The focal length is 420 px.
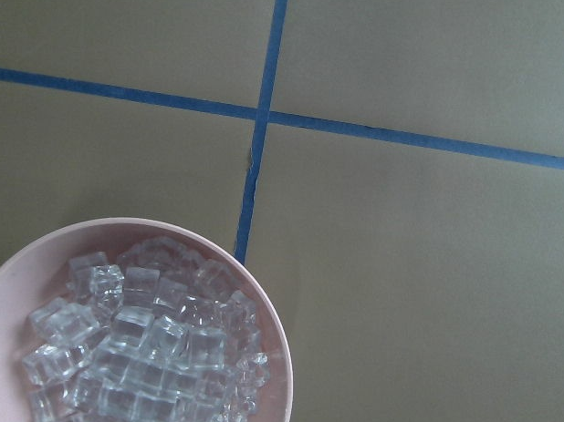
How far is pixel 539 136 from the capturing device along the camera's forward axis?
14.02 inches

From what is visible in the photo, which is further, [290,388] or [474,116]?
[474,116]

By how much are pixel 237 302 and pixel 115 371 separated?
0.093m

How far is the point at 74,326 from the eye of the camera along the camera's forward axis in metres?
0.286

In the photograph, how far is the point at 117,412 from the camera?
0.943 ft

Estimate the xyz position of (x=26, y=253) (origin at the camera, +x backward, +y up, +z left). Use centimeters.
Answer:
(-25.0, -2.5, 15.1)

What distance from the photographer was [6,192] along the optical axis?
1.141 ft

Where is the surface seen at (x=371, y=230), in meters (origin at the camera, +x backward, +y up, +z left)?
(-0.352, -0.016, -0.075)

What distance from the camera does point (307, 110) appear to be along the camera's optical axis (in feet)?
1.158

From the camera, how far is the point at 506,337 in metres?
0.352

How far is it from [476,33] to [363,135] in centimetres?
13.1

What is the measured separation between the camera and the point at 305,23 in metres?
0.355

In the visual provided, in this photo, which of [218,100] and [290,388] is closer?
[290,388]

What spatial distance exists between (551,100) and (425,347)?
236 mm

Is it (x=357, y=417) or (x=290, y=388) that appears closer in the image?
(x=290, y=388)

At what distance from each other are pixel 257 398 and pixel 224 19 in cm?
30.1

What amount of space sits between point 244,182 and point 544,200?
0.254 metres

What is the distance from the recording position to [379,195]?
0.353m

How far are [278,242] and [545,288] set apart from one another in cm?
22.8

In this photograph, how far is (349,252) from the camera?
1.151 feet

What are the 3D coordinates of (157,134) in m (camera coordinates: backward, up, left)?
(-0.351, 0.064, 0.103)
